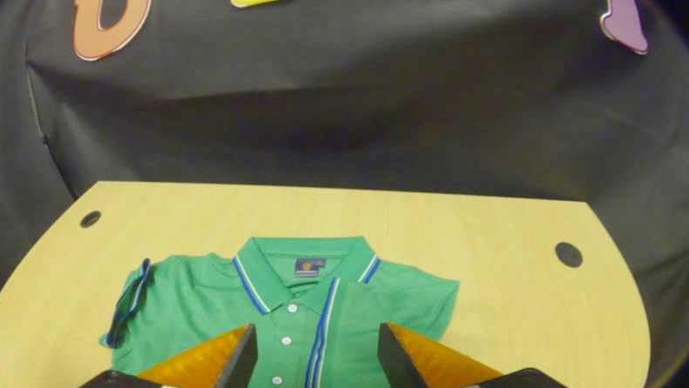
How far away from the viewer does point (x=328, y=251) sit?
Answer:
326mm
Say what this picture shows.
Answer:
A green polo shirt with blue and white trim lies on a light wooden table, with two gripper fingers reaching in from the bottom edge.
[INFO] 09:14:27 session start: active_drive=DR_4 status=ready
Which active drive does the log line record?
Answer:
The log line records the active drive as DR_4.
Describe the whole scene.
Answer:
A green collared shirt is laid out on a pale wood-toned table that has two round dark fittings in its top. Black material hangs behind the table, with parts of colourful shapes visible along the top. Black and orange gripper parts show at the bottom of the view.
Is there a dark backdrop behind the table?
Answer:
Yes, there is.
